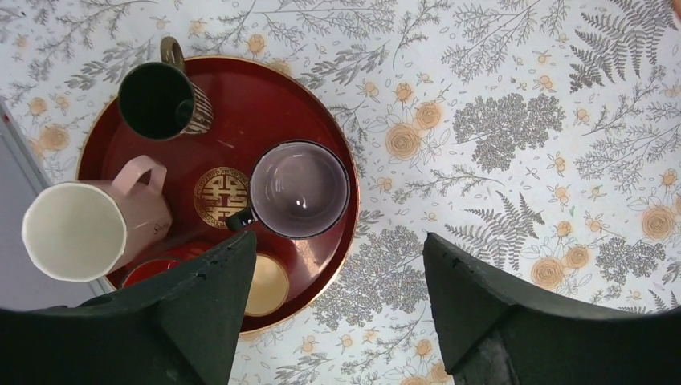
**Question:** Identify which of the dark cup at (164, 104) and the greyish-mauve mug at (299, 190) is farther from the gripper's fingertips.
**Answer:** the dark cup

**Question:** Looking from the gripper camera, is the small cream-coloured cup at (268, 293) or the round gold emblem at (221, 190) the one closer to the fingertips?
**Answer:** the small cream-coloured cup

